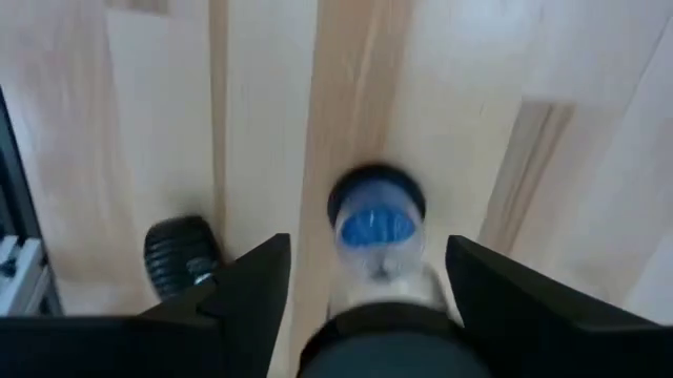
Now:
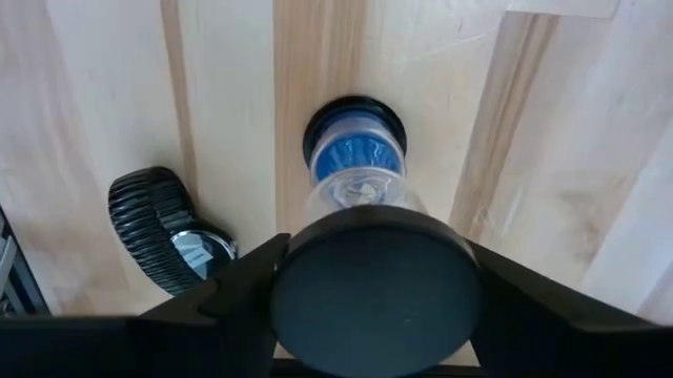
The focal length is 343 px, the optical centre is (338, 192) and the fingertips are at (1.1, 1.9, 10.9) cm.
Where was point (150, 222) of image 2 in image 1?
[180, 268]
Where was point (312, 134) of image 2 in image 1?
[338, 197]
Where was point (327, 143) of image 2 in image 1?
[353, 211]
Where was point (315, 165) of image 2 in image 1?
[341, 230]
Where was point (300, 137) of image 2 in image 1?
[325, 196]
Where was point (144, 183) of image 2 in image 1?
[177, 231]
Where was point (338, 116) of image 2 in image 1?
[364, 183]
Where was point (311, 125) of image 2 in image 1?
[338, 187]
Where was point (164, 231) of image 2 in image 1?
[191, 277]
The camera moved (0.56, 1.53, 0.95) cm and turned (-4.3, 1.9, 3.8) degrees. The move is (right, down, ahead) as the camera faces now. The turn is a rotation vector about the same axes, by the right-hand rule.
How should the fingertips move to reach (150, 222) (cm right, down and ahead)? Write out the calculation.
Same point in image 1: (180, 268)
Lens distortion: small
Without the rotation = (180, 268) rotated by (4.3, -1.9, -3.8) degrees = (173, 253)
Disparity in y = 253 - 222 = 31 px
Pixels from centre = 253 - 192 = 61 px
Depth = (focal length * move down - pixels from centre * move ahead) / disparity = (343 * 1.53 - 61 * 0.95) / 31 = (524.79 - 57.95) / 31 = 466.84 / 31 = 15.1 cm
Right of the camera = (x - centre x) * depth / focal length = (150 - 338) * 15.1 / 343 = -8.3 cm
Down from the camera = (y - centre y) * depth / focal length = (222 - 192) * 15.1 / 343 = 1.3 cm
Offset = (right, down, depth) - fingertips = (-8.3, 1.3, 15.1) - (1.1, 1.9, 10.9) = (-9.4, -0.6, 4.2) cm
Between the fingers? no
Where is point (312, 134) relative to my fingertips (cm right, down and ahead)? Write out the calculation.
Same point in image 1: (338, 197)
Lens distortion: small
Without the rotation = (338, 197) rotated by (4.3, -1.9, -3.8) degrees = (326, 172)
Disparity in y = 172 - 134 = 38 px
Pixels from centre = 172 - 192 = -20 px
Depth = (focal length * move down - pixels from centre * move ahead) / disparity = (343 * 1.53 - (-20) * 0.95) / 38 = (524.79 - (-19)) / 38 = 543.79 / 38 = 14.3 cm
Right of the camera = (x - centre x) * depth / focal length = (312 - 338) * 14.3 / 343 = -1.1 cm
Down from the camera = (y - centre y) * depth / focal length = (134 - 192) * 14.3 / 343 = -2.4 cm
Offset = (right, down, depth) - fingertips = (-1.1, -2.4, 14.3) - (1.1, 1.9, 10.9) = (-2.2, -4.3, 3.4) cm
Between the fingers? no
